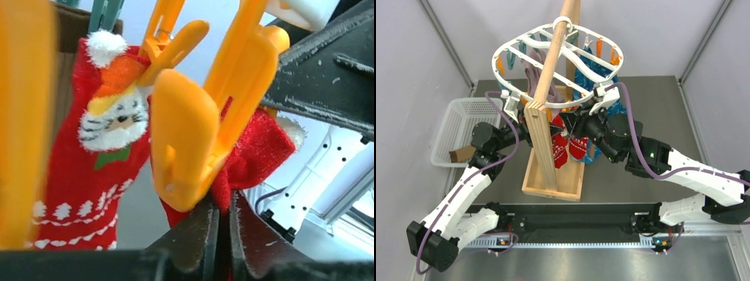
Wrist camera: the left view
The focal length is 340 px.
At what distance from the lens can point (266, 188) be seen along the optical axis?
0.856 m

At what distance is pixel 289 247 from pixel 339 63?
77 mm

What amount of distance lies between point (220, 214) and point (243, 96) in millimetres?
44

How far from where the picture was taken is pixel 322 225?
2.826 feet

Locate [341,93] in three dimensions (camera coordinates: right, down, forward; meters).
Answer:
(0.061, -0.018, 0.128)

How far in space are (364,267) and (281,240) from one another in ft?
0.182

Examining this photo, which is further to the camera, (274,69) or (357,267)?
(274,69)

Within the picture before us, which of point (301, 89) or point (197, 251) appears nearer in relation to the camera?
point (197, 251)

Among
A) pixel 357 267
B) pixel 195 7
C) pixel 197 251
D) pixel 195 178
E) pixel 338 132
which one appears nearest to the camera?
pixel 357 267

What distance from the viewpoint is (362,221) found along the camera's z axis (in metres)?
0.958

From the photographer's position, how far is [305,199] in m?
0.531

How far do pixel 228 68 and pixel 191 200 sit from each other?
1.79 inches

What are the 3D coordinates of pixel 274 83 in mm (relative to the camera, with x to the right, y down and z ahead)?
(30, -19, 113)

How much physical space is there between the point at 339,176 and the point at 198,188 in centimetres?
81.7

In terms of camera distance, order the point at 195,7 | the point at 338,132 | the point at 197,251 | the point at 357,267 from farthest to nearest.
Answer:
the point at 195,7
the point at 338,132
the point at 197,251
the point at 357,267

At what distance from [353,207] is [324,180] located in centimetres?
57.6

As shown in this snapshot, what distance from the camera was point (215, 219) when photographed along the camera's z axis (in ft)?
0.352

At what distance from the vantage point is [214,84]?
102 mm

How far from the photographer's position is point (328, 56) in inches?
4.70

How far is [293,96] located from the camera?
118 mm

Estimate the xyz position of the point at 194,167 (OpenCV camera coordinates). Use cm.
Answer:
(0.2, 0.8, 9.9)

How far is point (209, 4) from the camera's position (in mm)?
708

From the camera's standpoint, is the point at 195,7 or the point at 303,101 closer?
the point at 303,101
